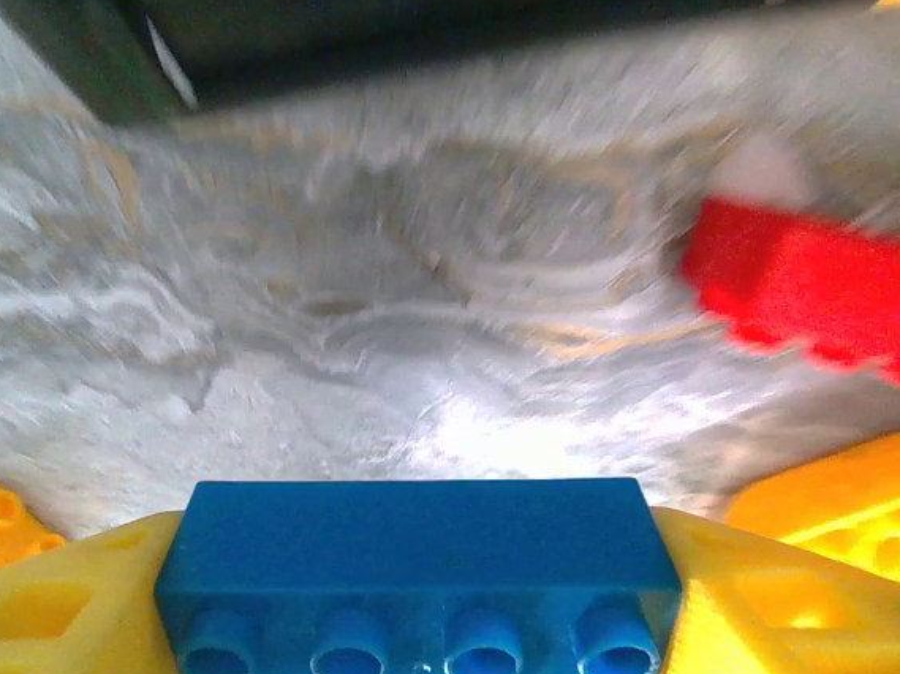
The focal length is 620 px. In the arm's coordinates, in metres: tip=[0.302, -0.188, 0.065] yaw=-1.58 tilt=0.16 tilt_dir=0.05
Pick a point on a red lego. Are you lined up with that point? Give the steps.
Red lego: pixel (791, 276)
Where the gripper would land: (411, 549)
Gap right in the picture ≈ 0.064 m
Gap up in the picture ≈ 0.037 m
Picture right, in the arm's axes = (cos(yaw), sin(yaw)) = (cos(-1.58), sin(-1.58)) = (-0.009, -1.000)
Picture up, in the arm's axes = (-sin(yaw), cos(yaw)) = (1.000, -0.009)
Move = gap right × picture right + gap up × picture up = 0.064 × (-0.009, -1.000) + 0.037 × (1.000, -0.009) = (0.036, -0.064) m
Target = tip + move = (0.302, -0.188) + (0.036, -0.064) = (0.338, -0.252) m
Length of the move = √(0.036² + (-0.064)²) = 0.073 m
Lined up (within 0.02 m)? 0.073 ≥ 0.02, so no
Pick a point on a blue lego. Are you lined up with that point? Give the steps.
Blue lego: pixel (416, 568)
Where the gripper would land: (411, 549)
Gap right in the picture ≈ 0.001 m
Gap up in the picture ≈ 0.010 m, after correcting for the viewing angle (in raw pixels, the point is below the landing spot)
Picture right, in the arm's axes = (cos(yaw), sin(yaw)) = (cos(-1.58), sin(-1.58)) = (-0.009, -1.000)
Picture up, in the arm's axes = (-sin(yaw), cos(yaw)) = (1.000, -0.009)
Move = gap right × picture right + gap up × picture up = 0.001 × (-0.009, -1.000) + 0.010 × (1.000, -0.009) = (0.010, -0.001) m
Target = tip + move = (0.302, -0.188) + (0.010, -0.001) = (0.312, -0.189) m
Length of the move = √(0.010² + (-0.001)²) = 0.010 m
Lined up (within 0.02 m)? 0.010 < 0.02, so yes
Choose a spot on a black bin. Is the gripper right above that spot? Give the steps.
Black bin: pixel (412, 7)
Where the gripper would land: (411, 549)
Gap right in the picture ≈ 0.000 m
Gap up in the picture ≈ 0.077 m
Picture right, in the arm's axes = (cos(yaw), sin(yaw)) = (cos(-1.58), sin(-1.58)) = (-0.009, -1.000)
Picture up, in the arm's axes = (-sin(yaw), cos(yaw)) = (1.000, -0.009)
Move = gap right × picture right + gap up × picture up = 0.000 × (-0.009, -1.000) + 0.077 × (1.000, -0.009) = (0.077, -0.001) m
Target = tip + move = (0.302, -0.188) + (0.077, -0.001) = (0.379, -0.189) m
Length of the move = √(0.077² + (-0.001)²) = 0.077 m
Lined up (within 0.02 m)? 0.077 ≥ 0.02, so no
